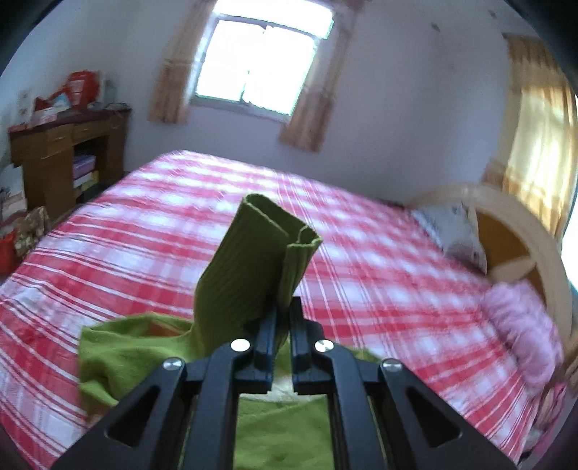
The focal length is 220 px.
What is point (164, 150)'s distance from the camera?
5.752ft

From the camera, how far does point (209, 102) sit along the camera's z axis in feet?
5.268

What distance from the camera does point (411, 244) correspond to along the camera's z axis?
2.876 feet

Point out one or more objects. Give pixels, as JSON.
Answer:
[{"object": "desk", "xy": [68, 144]}]

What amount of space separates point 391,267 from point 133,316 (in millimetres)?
669

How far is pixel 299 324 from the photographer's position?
90 mm

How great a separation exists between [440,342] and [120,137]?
2.494 metres

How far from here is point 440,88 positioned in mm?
1507

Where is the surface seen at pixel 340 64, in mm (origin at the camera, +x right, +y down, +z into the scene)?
(510, -1601, 1415)

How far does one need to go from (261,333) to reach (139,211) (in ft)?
1.790

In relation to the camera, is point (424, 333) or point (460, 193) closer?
point (424, 333)

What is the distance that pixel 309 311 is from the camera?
386mm

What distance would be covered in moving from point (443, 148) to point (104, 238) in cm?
228.0

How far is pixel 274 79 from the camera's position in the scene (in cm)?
162.3

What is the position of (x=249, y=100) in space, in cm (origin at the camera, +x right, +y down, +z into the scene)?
(-30.8, -134.6, 171.2)

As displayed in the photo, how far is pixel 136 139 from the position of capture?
162.4cm

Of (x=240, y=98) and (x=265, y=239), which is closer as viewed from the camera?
(x=265, y=239)

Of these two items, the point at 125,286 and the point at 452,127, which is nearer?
the point at 125,286
